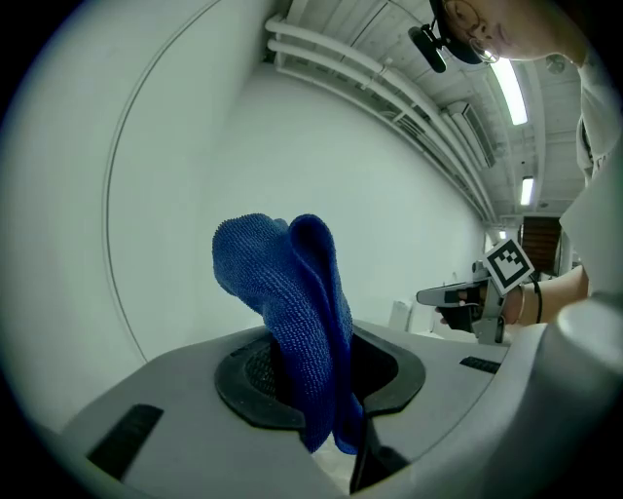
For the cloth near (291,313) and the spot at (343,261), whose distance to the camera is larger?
The spot at (343,261)
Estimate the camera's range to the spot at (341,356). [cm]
~7.2 cm
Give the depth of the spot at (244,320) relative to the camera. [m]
~0.976 m
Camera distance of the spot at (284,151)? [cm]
~99.5 cm
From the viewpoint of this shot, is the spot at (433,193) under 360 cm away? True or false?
True
